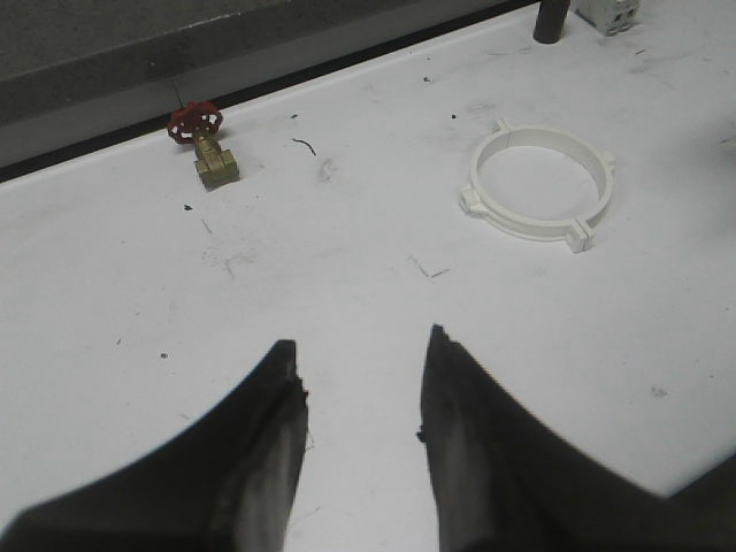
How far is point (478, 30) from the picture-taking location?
0.651 m

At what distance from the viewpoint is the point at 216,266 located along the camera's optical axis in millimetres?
461

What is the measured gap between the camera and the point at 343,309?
43.4cm

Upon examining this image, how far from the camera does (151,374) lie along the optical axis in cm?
40.5

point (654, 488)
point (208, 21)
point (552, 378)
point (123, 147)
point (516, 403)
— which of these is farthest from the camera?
point (123, 147)

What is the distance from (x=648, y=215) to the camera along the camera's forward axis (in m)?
0.479

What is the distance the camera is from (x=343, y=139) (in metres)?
0.547

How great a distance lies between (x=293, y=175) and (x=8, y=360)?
0.874ft

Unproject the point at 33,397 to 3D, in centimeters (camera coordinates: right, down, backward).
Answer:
(-23.4, 10.3, -39.7)

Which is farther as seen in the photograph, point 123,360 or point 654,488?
point 123,360

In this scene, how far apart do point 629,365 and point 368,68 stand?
0.397 m

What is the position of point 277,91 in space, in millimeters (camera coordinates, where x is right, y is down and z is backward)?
(-95, -166, -592)

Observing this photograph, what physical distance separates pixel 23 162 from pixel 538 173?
18.93 inches

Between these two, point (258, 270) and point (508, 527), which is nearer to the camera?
point (508, 527)

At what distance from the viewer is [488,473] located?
0.264 ft

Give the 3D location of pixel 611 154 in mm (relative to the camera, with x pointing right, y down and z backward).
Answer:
(215, -85, -503)

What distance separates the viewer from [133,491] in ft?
0.214

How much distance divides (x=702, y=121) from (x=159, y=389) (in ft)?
1.771

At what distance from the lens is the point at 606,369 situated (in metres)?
0.397

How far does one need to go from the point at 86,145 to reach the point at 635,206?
508mm

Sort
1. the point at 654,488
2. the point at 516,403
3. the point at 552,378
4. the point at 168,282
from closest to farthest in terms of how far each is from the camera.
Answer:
the point at 516,403
the point at 654,488
the point at 552,378
the point at 168,282

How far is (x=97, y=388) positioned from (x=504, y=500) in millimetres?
393

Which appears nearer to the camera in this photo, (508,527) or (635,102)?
(508,527)
